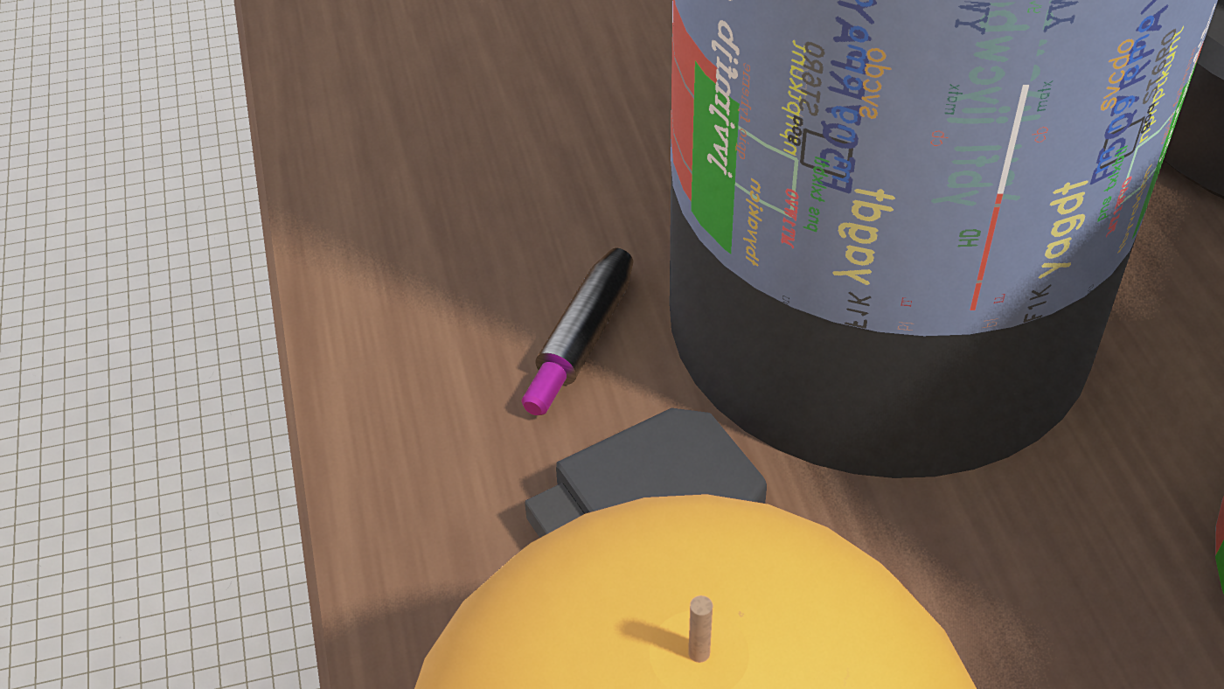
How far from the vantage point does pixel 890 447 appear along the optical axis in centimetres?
26.7

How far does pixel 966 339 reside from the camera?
245 millimetres

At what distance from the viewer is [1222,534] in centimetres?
25.1

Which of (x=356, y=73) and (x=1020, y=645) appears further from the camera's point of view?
(x=356, y=73)

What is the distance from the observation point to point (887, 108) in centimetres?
21.1

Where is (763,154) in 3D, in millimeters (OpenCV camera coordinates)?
(24, -30, 230)

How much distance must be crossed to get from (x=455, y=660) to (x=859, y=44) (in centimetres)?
10.2

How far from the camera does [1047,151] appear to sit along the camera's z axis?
216mm

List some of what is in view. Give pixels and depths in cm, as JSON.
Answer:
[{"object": "plug", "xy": [579, 329], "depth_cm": 29.0}]

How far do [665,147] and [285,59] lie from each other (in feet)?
0.34

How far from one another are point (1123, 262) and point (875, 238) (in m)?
0.06

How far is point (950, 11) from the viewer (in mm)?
197

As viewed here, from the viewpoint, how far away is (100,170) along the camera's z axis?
1682 mm

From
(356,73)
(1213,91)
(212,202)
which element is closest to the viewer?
(1213,91)

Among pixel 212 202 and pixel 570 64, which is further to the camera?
pixel 212 202

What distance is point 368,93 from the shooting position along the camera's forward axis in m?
0.36

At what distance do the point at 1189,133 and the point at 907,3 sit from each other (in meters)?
0.15

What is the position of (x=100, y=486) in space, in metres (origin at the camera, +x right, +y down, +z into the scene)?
(-0.487, 0.135, 1.374)
